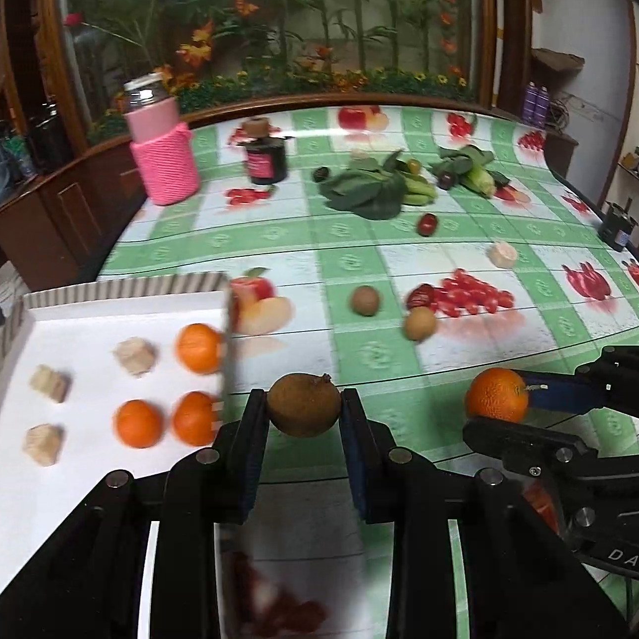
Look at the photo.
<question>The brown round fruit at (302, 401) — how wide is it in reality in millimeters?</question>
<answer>26 millimetres</answer>
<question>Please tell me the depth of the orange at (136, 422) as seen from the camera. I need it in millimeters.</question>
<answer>151 millimetres</answer>
